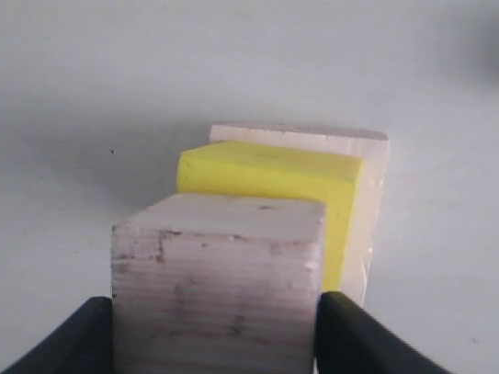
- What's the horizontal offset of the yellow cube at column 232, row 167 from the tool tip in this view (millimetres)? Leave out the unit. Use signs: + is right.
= 6
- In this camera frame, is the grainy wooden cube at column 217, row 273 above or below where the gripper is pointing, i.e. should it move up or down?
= up
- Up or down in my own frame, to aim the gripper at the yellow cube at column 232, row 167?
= up
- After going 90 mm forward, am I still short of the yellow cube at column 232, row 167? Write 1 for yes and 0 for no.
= 0
